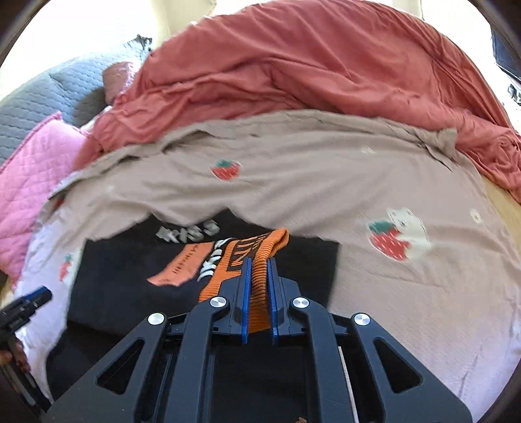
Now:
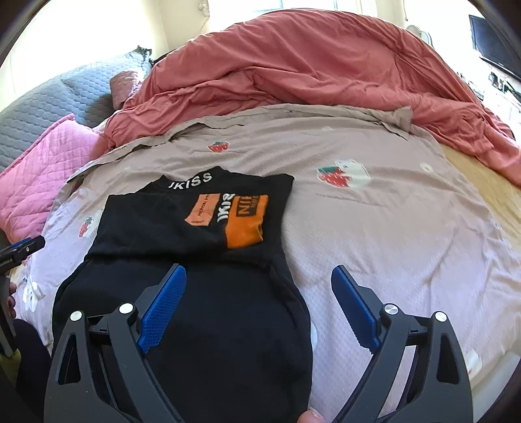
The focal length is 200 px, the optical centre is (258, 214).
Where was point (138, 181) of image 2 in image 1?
[121, 213]
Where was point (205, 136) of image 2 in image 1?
[209, 148]
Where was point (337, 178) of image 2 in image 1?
[393, 243]
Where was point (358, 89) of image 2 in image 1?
[400, 100]
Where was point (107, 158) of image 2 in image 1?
[90, 171]
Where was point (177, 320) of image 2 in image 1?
out of view
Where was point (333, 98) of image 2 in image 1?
[372, 108]
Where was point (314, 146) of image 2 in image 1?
[357, 180]
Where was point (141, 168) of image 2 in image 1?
[126, 192]
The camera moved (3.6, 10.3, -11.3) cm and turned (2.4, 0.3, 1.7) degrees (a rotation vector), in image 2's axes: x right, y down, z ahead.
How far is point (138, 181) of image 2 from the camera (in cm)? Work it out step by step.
Match in image 1: (121, 213)
Lens distortion: too large to triangulate
Estimated depth ~ 43.7 cm
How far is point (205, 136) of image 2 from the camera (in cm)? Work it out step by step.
Match in image 1: (209, 148)
Lens distortion: too large to triangulate
Estimated depth ~ 53.7 cm
